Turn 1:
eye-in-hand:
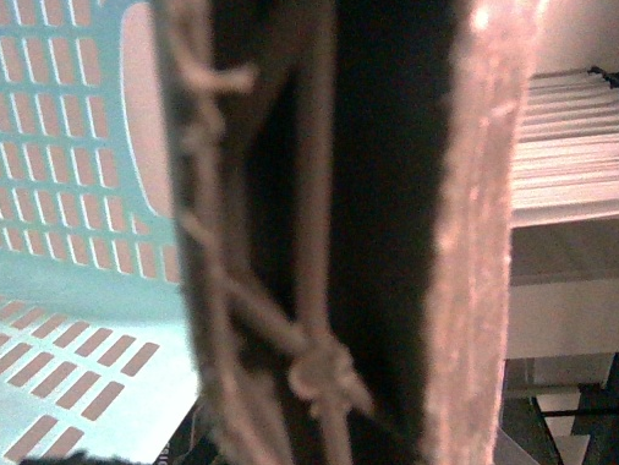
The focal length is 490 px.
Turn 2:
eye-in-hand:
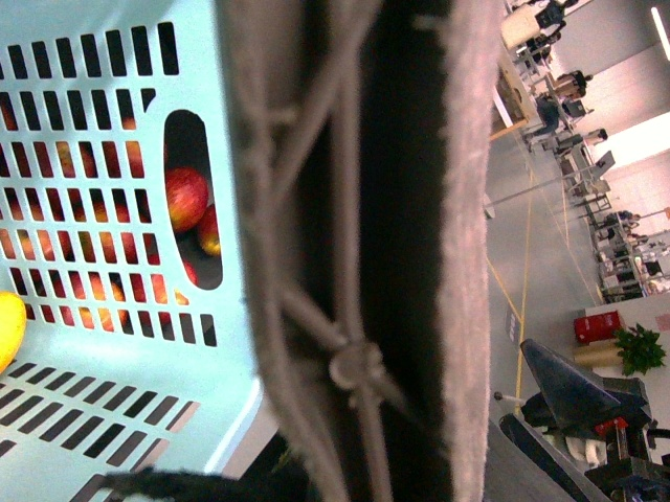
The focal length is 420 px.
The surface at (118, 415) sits 249mm from the camera.
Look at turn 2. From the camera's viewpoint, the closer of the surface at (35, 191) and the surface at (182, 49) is the surface at (182, 49).
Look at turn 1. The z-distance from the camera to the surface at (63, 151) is 260mm.
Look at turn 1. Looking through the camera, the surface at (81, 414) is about 227mm away.
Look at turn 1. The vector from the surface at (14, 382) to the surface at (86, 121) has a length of 138mm.
